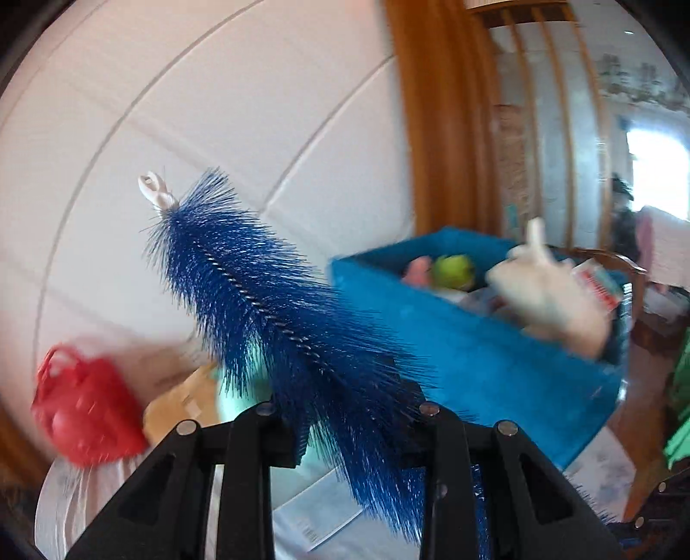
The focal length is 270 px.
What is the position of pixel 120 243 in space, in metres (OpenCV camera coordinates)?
(-0.477, -0.105, 0.411)

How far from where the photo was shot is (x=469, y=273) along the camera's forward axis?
0.627m

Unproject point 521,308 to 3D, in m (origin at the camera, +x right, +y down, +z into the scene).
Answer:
(0.257, 0.023, 0.325)

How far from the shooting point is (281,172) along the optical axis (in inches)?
22.84

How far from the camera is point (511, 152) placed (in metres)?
0.922

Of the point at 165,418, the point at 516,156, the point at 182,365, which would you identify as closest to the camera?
the point at 165,418

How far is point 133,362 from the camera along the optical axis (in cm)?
48.0

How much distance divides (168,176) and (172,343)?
384 millimetres

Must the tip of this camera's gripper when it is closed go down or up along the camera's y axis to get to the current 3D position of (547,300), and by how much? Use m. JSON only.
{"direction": "up", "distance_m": 0.024}

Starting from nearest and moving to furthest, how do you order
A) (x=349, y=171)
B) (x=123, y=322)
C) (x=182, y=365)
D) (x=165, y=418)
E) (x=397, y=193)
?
(x=165, y=418) < (x=123, y=322) < (x=182, y=365) < (x=349, y=171) < (x=397, y=193)

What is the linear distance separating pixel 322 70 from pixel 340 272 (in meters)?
0.564

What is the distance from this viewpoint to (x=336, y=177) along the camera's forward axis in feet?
2.180

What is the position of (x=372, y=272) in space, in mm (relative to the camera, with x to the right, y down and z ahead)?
(50, -35, 466)

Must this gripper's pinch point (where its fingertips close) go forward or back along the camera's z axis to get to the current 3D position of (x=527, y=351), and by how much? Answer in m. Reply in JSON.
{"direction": "forward", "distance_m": 0.106}

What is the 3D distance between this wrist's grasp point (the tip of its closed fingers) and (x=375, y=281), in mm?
332

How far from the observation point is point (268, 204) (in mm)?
587

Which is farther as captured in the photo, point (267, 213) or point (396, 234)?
point (396, 234)

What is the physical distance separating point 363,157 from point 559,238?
47.80 inches

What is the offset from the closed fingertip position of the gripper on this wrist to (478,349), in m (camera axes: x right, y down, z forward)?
(0.163, 0.034, 0.159)

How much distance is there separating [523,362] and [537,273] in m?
0.157

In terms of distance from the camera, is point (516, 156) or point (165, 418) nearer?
point (165, 418)

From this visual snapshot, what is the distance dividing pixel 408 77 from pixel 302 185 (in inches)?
18.33

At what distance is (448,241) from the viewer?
743mm

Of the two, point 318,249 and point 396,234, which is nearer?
point 318,249

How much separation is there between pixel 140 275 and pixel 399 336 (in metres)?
0.548

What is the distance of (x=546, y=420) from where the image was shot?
0.707ft

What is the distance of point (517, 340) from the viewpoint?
24.9cm
